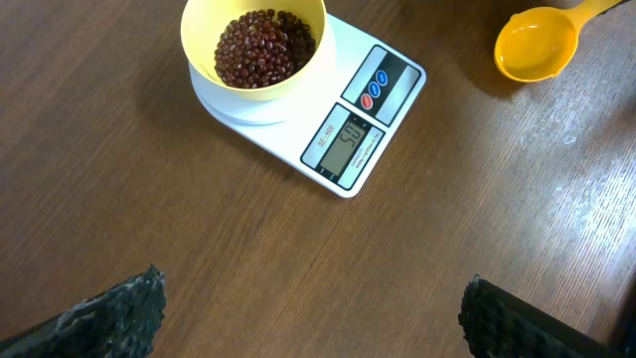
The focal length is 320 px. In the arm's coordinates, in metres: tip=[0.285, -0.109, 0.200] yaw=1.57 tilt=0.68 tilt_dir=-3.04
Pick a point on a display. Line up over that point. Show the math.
Display: pixel (352, 133)
Where the gripper would land: (335, 265)
Gap right in the image ≈ 0.017 m
Gap up in the image ≈ 0.121 m
Image right, in the arm's axes = (cos(yaw), sin(yaw)) = (cos(1.57), sin(1.57)) = (0.001, 1.000)
Image up, in the arm's axes = (-sin(yaw), cos(yaw)) = (-1.000, 0.001)
Move = gap right × image right + gap up × image up = 0.017 × (0.001, 1.000) + 0.121 × (-1.000, 0.001) = (-0.121, 0.017) m
Goal = tip + move = (0.285, -0.109) + (-0.121, 0.017) = (0.164, -0.092) m
Distance to move = √((-0.121)² + 0.017²) = 0.122 m
Lined up to begin with (within 0.02 m)? 0.122 ≥ 0.02, so no
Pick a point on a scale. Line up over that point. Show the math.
Scale: pixel (325, 128)
Where the gripper would land: (335, 265)
Gap right in the image ≈ -0.008 m
Gap up in the image ≈ 0.125 m
Image right, in the arm's axes = (cos(yaw), sin(yaw)) = (cos(1.57), sin(1.57)) = (0.001, 1.000)
Image up, in the arm's axes = (-sin(yaw), cos(yaw)) = (-1.000, 0.001)
Move = gap right × image right + gap up × image up = -0.008 × (0.001, 1.000) + 0.125 × (-1.000, 0.001) = (-0.125, -0.008) m
Goal = tip + move = (0.285, -0.109) + (-0.125, -0.008) = (0.160, -0.117) m
Distance to move = √((-0.125)² + (-0.008)²) = 0.125 m
Lined up to begin with (within 0.02 m)? 0.125 ≥ 0.02, so no
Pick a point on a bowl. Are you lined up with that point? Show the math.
Bowl: pixel (209, 14)
Where the gripper would land: (335, 265)
Gap right in the image ≈ -0.109 m
Gap up in the image ≈ 0.215 m
Image right, in the arm's axes = (cos(yaw), sin(yaw)) = (cos(1.57), sin(1.57)) = (0.001, 1.000)
Image up, in the arm's axes = (-sin(yaw), cos(yaw)) = (-1.000, 0.001)
Move = gap right × image right + gap up × image up = -0.109 × (0.001, 1.000) + 0.215 × (-1.000, 0.001) = (-0.215, -0.109) m
Goal = tip + move = (0.285, -0.109) + (-0.215, -0.109) = (0.070, -0.218) m
Distance to move = √((-0.215)² + (-0.109)²) = 0.241 m
Lined up (within 0.02 m)? 0.241 ≥ 0.02, so no
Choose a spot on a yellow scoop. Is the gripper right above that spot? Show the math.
Yellow scoop: pixel (538, 40)
Where the gripper would land: (335, 265)
Gap right in the image ≈ 0.198 m
Gap up in the image ≈ 0.212 m
Image right, in the arm's axes = (cos(yaw), sin(yaw)) = (cos(1.57), sin(1.57)) = (0.001, 1.000)
Image up, in the arm's axes = (-sin(yaw), cos(yaw)) = (-1.000, 0.001)
Move = gap right × image right + gap up × image up = 0.198 × (0.001, 1.000) + 0.212 × (-1.000, 0.001) = (-0.212, 0.198) m
Goal = tip + move = (0.285, -0.109) + (-0.212, 0.198) = (0.073, 0.089) m
Distance to move = √((-0.212)² + 0.198²) = 0.290 m
Lined up (within 0.02 m)? 0.290 ≥ 0.02, so no
